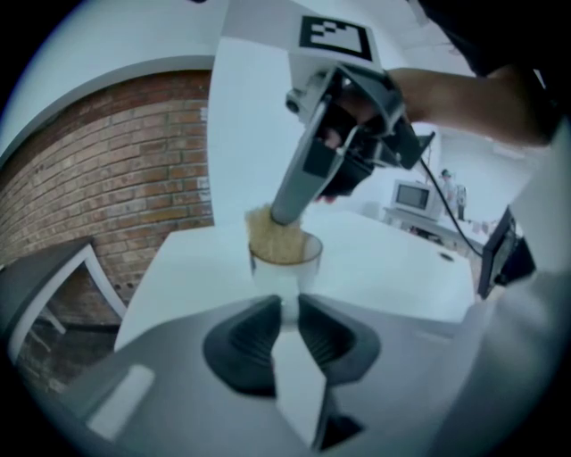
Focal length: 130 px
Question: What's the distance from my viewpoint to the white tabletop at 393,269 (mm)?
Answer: Around 233 millimetres.

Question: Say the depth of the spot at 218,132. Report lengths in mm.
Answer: It's about 331 millimetres away.

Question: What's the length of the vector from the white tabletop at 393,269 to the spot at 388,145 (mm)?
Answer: My estimate is 257 millimetres.

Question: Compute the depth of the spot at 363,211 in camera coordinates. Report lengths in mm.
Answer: It's roughly 1116 millimetres from the lens.

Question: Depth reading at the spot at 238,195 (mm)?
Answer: Roughly 429 millimetres.

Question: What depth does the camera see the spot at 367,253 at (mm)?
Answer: It's roughly 291 millimetres from the lens.

